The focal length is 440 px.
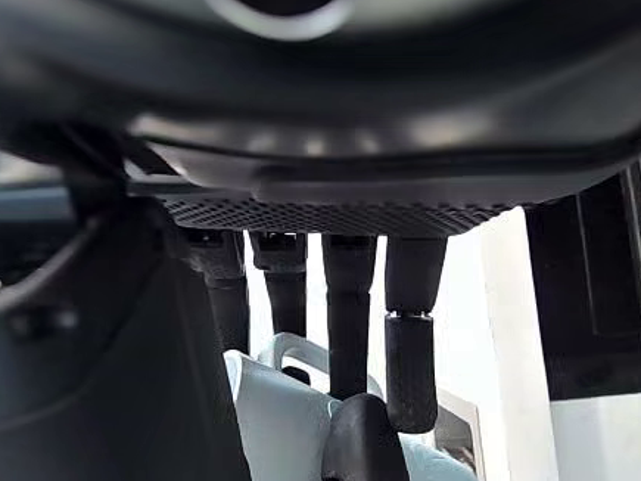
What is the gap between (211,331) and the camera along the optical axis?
0.065 meters

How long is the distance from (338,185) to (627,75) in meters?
0.037

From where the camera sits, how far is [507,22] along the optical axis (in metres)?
0.045

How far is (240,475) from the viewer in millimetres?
70

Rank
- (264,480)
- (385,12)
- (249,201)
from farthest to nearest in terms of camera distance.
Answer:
(264,480) → (249,201) → (385,12)

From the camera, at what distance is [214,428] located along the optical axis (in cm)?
6.3

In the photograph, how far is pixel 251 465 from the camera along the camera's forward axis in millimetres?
110

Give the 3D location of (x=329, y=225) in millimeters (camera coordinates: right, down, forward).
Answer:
(2, -3, 87)

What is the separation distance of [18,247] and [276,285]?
0.108 metres

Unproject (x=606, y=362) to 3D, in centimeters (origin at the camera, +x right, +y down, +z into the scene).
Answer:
(21.6, 9.2, 31.8)

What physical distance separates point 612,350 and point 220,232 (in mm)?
328

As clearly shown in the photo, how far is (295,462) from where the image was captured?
115 millimetres

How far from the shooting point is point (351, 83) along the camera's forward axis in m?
0.051

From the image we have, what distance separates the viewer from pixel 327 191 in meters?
0.064

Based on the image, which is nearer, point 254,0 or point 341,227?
point 254,0

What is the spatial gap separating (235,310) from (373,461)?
63mm

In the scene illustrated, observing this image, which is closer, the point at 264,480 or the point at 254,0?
the point at 254,0

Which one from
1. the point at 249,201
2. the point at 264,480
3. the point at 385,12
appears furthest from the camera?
the point at 264,480

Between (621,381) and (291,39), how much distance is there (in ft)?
1.228

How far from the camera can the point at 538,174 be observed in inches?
2.41

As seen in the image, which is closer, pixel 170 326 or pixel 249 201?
pixel 170 326

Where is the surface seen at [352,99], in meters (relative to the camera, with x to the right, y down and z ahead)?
(0.004, -0.016, 0.052)

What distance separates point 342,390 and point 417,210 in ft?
0.306
